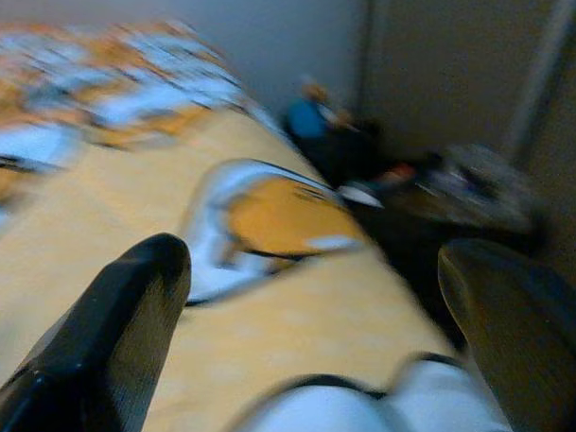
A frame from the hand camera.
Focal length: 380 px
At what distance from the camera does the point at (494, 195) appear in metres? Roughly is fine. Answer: 0.83 metres
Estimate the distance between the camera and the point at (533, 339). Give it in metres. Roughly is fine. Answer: 0.07 metres
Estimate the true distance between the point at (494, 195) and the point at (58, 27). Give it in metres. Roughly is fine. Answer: 1.07 metres
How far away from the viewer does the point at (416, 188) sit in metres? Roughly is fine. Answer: 0.92 metres
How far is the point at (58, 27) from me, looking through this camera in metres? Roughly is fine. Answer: 0.90 metres
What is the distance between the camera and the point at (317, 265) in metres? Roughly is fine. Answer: 0.26 metres
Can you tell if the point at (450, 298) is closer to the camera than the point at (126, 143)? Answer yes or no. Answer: yes
